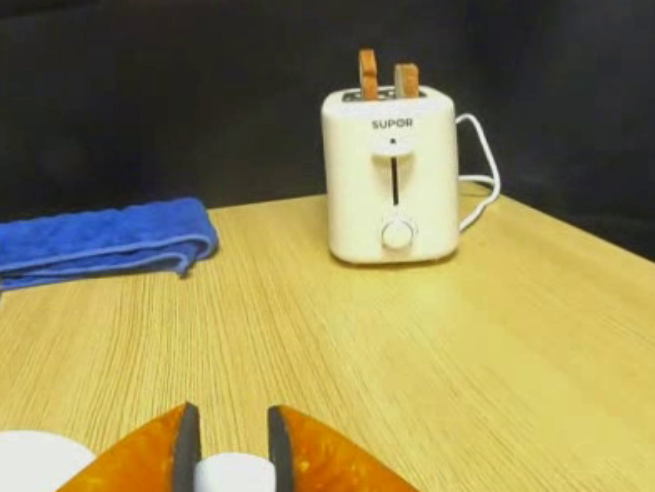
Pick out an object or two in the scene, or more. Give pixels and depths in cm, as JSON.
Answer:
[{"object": "white lid", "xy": [234, 486], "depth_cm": 11.5}]

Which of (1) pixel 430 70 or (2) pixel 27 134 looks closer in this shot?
(2) pixel 27 134

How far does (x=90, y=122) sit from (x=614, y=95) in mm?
729

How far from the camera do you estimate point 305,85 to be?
65.3cm

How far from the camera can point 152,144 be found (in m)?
0.647

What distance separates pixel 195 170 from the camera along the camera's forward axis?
67.7 cm

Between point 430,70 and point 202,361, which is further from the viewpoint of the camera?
point 430,70

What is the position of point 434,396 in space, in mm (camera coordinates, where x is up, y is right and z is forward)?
(-102, 66, 306)

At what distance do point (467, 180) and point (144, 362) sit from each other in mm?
552

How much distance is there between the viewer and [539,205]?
2.534 ft

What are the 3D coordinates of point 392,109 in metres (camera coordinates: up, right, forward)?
(0.134, 0.060, 0.453)

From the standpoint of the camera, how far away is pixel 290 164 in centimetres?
70.1

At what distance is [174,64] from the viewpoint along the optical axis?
60.3 cm

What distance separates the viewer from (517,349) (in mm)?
345

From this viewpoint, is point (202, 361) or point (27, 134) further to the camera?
point (27, 134)

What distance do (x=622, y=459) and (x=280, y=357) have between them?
235mm

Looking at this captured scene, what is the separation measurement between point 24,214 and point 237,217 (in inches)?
11.94

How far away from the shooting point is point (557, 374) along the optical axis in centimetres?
30.9
